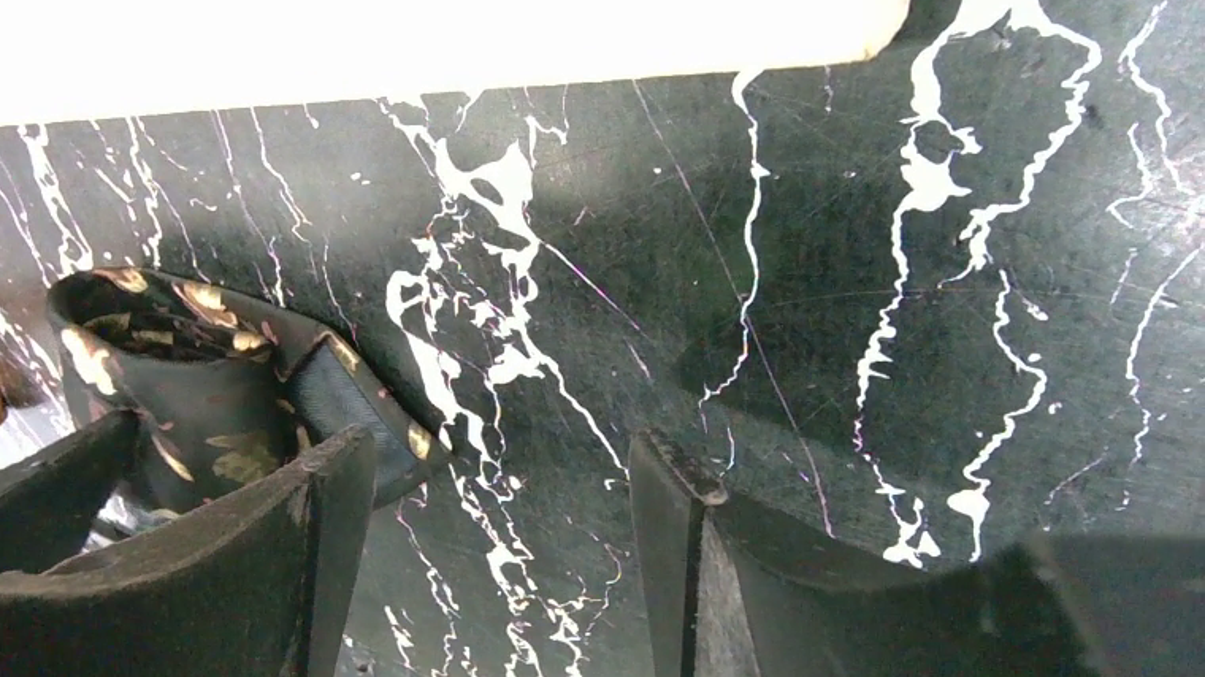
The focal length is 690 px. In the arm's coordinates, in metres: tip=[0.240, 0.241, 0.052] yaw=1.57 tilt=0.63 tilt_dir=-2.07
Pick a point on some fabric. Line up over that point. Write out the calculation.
Fabric: pixel (240, 378)
Where the gripper would land: (583, 357)
Gap right in the picture ≈ -0.110 m
Gap up in the picture ≈ -0.030 m
Picture right, in the arm's axes = (cos(yaw), sin(yaw)) = (cos(1.57), sin(1.57)) = (0.001, 1.000)
Picture up, in the arm's axes = (-sin(yaw), cos(yaw)) = (-1.000, 0.001)
Move = gap right * picture right + gap up * picture up = -0.110 * (0.001, 1.000) + (-0.030) * (-1.000, 0.001) = (0.030, -0.110) m
Goal = tip + move = (0.240, 0.241) + (0.030, -0.110) = (0.270, 0.131) m
Distance to move = sqrt(0.030^2 + (-0.110)^2) = 0.114 m
Lined up before moving (within 0.02 m)? 0.114 >= 0.02, so no
